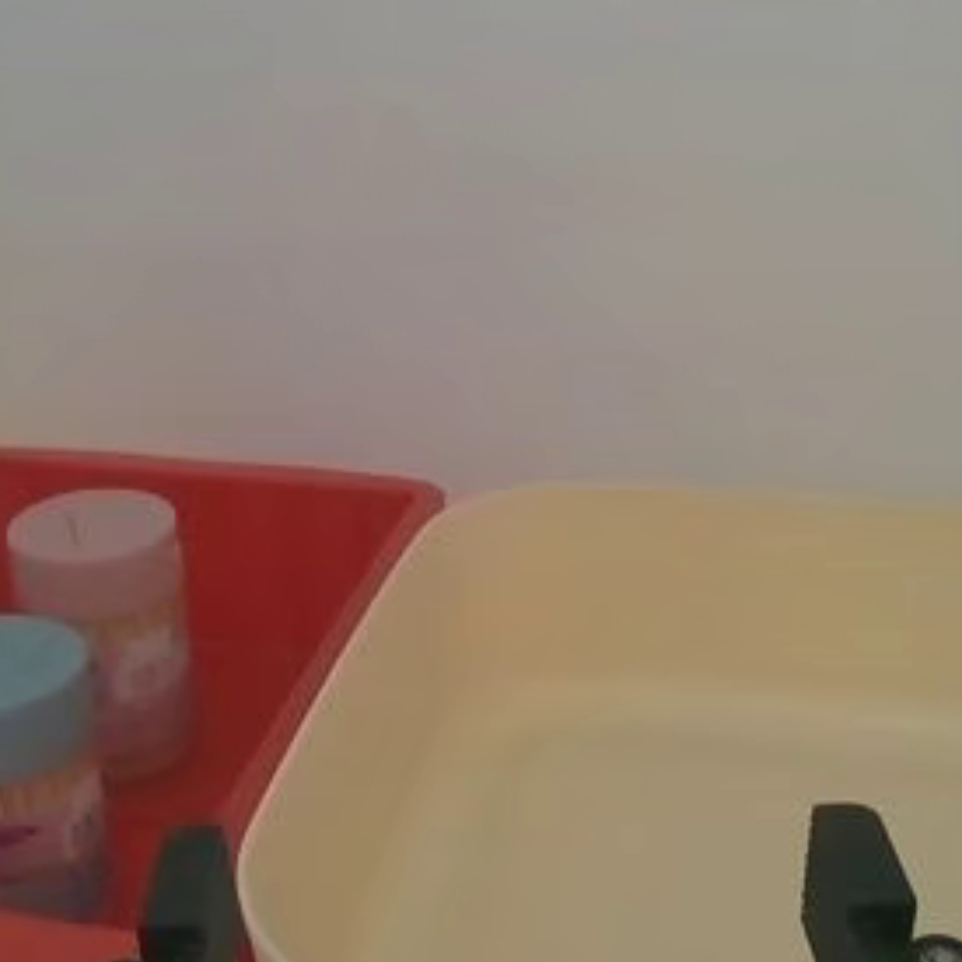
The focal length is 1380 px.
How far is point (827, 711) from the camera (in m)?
0.441
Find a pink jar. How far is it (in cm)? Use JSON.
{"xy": [99, 547], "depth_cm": 38.9}
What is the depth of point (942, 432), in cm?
48.1
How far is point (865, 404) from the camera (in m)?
0.485
